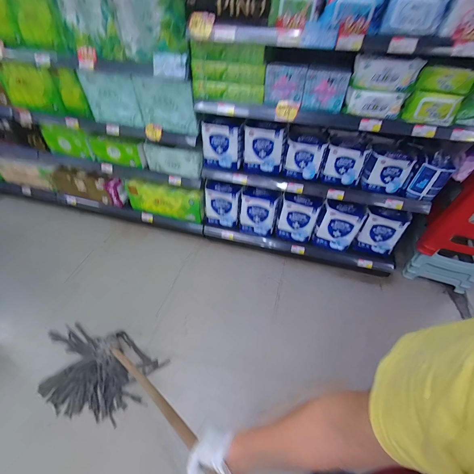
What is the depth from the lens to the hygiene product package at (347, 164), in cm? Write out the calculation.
Edge pixels: (321, 180), (369, 150)
Real span across the line of sight ≈ 31.0 cm
Span in the image = √((369 - 321)² + (180 - 150)²) = 57 px
Focal length ≈ 250 px
Distance from the camera = focal length × real span / span in the image = 250 × 31.0 / 57 = 136.0 cm
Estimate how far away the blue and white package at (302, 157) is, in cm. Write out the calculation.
Edge pixels: (308, 134), (301, 179)
Real span across the line of sight ≈ 24.8 cm
Span in the image = √((308 - 301)² + (179 - 134)²) = 46 px
Distance from the camera = focal length × real span / span in the image = 250 × 24.8 / 46 = 134.8 cm
